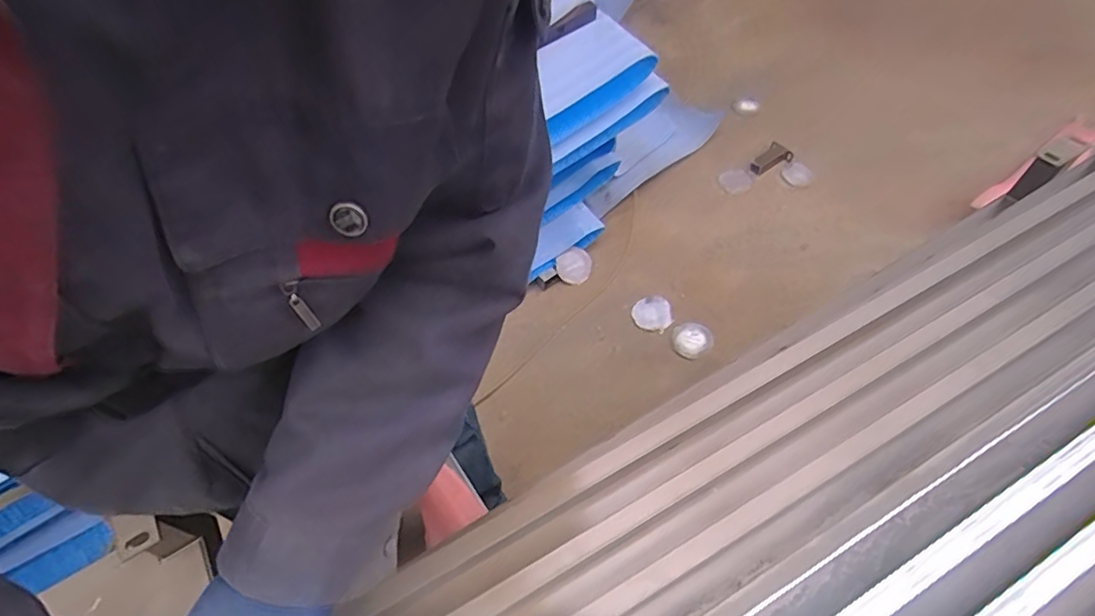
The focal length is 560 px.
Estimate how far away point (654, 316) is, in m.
1.600
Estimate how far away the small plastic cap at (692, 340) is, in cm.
154.1
